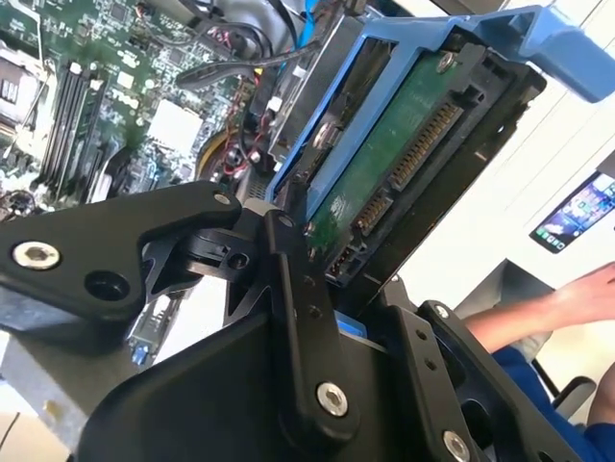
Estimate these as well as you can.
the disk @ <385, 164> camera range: 11 centimeters
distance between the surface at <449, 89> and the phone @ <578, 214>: 71 centimeters
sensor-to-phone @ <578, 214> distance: 66 centimeters
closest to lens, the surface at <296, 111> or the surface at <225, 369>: The surface at <225, 369>
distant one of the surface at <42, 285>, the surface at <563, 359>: The surface at <563, 359>
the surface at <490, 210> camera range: 51 centimeters
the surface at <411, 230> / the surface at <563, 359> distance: 142 centimeters
